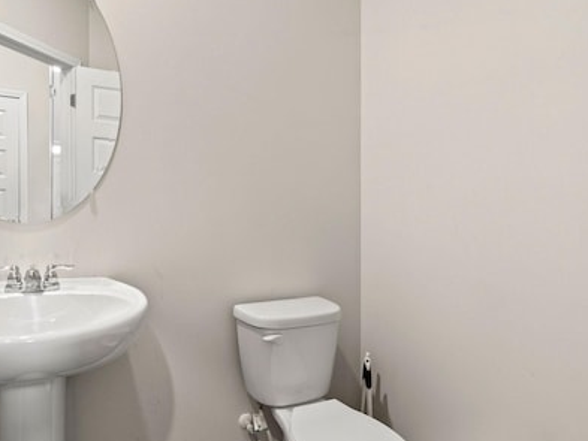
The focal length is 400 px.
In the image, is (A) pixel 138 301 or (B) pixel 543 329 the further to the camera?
(B) pixel 543 329

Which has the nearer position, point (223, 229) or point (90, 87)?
point (90, 87)

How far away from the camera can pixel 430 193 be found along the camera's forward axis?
59.1 inches

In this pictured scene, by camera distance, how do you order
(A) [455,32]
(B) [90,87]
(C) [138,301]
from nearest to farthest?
(C) [138,301] < (B) [90,87] < (A) [455,32]

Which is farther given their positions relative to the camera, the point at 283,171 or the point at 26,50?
the point at 283,171

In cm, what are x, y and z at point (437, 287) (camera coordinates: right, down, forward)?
(47, 23, 149)

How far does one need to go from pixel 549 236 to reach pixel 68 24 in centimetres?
151

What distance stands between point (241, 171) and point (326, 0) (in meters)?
0.80

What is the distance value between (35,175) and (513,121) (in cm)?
141

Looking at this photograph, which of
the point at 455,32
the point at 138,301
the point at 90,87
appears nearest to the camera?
the point at 138,301

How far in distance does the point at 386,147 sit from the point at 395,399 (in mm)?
976

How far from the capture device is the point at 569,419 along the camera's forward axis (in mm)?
1177

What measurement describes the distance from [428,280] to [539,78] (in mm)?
694

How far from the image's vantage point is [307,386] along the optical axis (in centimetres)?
144

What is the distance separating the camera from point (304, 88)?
5.31ft

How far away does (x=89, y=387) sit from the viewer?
47.4 inches

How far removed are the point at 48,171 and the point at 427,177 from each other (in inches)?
50.0

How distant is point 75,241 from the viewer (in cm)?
116

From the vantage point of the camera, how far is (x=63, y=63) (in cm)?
114

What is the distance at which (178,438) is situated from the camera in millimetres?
1379

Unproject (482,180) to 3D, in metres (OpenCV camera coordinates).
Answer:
(0.55, -0.13, 1.34)

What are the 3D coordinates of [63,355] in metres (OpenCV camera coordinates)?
(-0.47, 0.28, 0.75)

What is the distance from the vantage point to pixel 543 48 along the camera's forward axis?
3.89 ft
